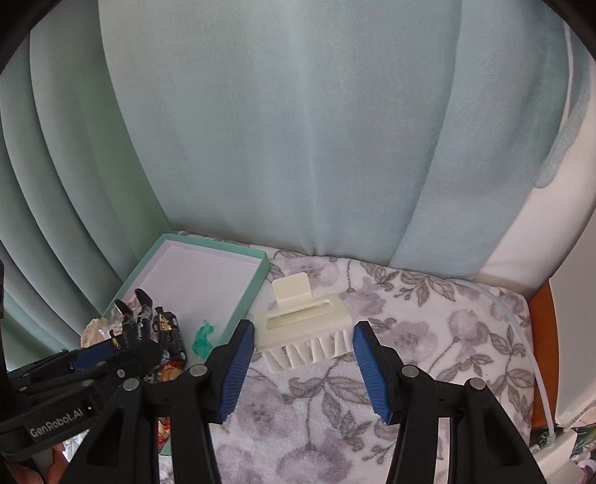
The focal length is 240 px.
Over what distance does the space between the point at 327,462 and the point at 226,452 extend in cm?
10.4

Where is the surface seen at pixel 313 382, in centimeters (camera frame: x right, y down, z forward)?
(1.6, 14.5, 21.7)

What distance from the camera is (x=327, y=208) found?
26.9cm

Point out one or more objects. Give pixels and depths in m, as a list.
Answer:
- cream clip [305, 334]: 0.113 m

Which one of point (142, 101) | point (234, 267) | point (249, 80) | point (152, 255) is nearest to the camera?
point (249, 80)

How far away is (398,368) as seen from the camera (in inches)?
3.02

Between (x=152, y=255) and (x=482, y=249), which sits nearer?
(x=482, y=249)

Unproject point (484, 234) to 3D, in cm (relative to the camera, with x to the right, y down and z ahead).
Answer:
(20.6, -1.4, 20.5)

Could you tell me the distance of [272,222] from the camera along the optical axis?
32.0 cm

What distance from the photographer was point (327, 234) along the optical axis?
301 millimetres

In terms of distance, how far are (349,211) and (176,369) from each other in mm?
257

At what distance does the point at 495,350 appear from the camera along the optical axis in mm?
190

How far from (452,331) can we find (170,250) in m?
0.470

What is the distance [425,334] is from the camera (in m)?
0.231

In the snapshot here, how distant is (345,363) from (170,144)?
33.7cm

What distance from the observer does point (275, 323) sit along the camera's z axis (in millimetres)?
124

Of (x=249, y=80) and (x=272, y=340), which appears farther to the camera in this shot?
(x=249, y=80)

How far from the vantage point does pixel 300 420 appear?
7.38 inches
